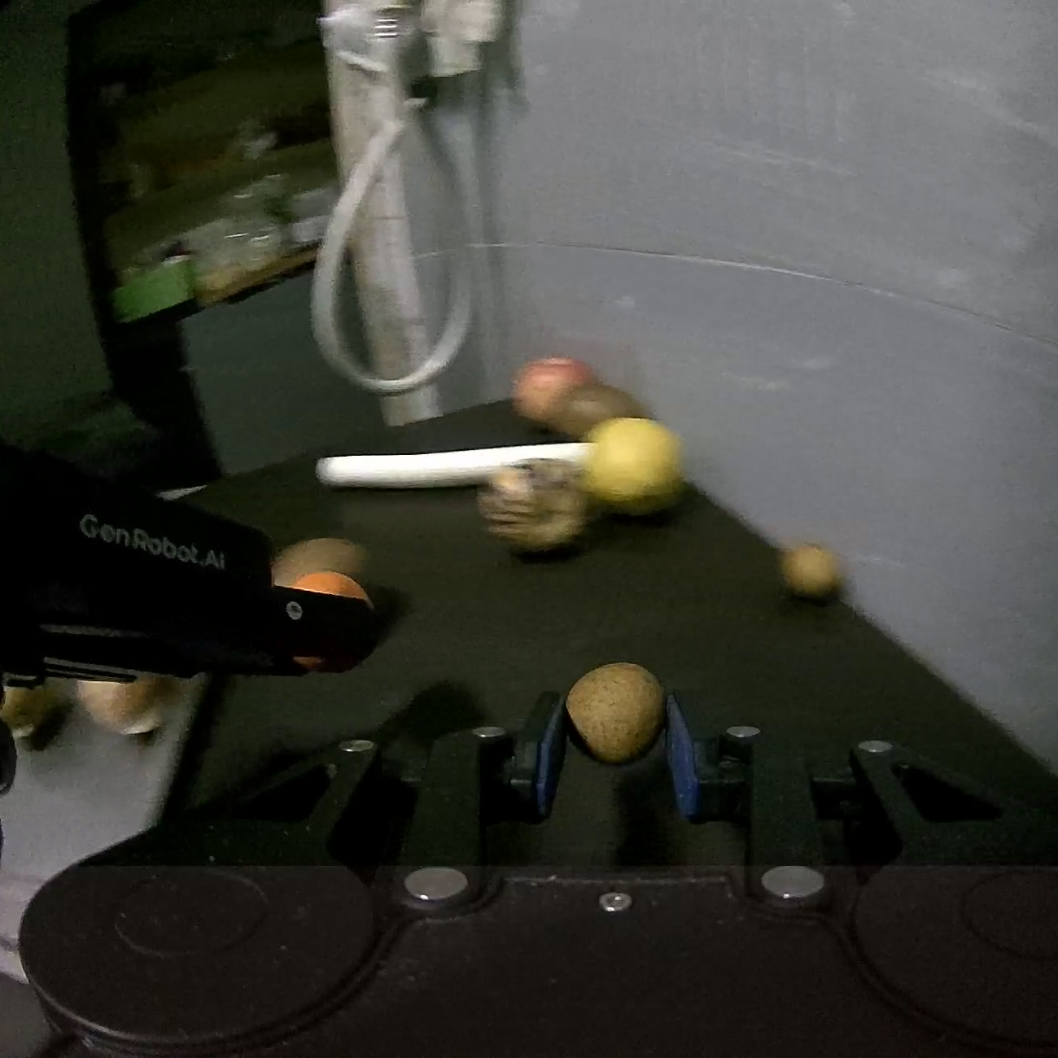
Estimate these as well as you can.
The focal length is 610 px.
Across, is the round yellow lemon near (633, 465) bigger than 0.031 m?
Yes

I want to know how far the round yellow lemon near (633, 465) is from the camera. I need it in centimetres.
32.0

